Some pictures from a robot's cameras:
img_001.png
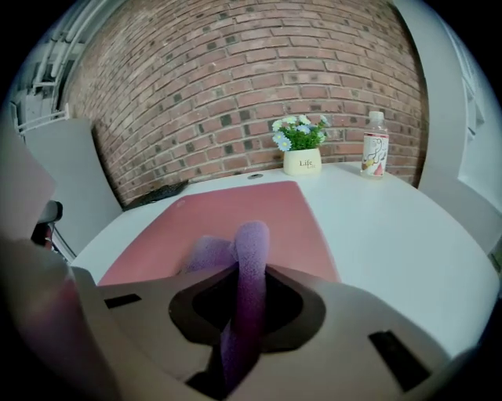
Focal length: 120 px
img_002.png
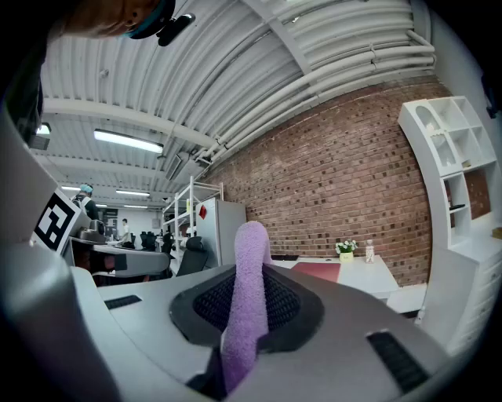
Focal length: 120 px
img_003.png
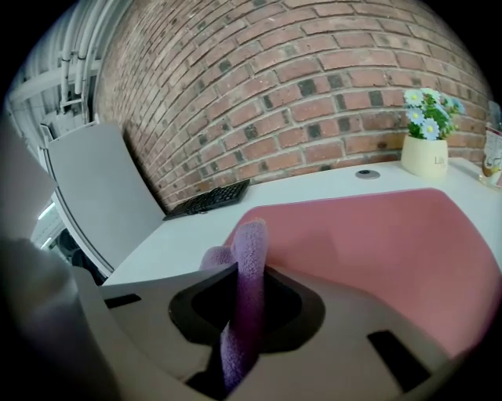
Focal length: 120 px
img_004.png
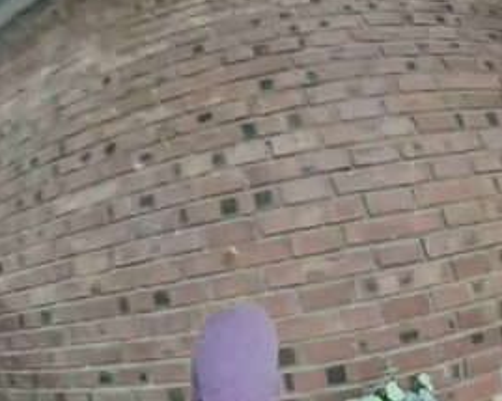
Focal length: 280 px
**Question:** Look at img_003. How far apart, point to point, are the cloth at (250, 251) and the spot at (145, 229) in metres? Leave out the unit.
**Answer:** 0.851

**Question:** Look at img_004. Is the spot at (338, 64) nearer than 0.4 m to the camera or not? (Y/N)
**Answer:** N

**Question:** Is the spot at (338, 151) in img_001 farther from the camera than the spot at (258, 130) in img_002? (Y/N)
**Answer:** N

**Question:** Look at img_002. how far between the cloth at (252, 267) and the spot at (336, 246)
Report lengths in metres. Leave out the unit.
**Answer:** 1.146

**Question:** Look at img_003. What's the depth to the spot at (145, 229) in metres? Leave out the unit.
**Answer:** 0.608

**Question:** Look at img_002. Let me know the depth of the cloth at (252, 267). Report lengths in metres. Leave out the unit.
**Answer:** 0.090

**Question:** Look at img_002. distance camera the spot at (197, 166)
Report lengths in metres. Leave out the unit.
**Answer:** 2.420

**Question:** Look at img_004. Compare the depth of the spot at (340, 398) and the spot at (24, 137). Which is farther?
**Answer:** spot at (24, 137)

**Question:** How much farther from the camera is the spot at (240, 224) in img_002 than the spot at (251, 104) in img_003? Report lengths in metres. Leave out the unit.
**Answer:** 1.328

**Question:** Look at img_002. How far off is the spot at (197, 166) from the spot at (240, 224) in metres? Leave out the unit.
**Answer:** 1.735

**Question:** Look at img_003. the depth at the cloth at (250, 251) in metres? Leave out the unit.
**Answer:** 0.097

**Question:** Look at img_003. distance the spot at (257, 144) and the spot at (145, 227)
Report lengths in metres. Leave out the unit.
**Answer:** 0.813

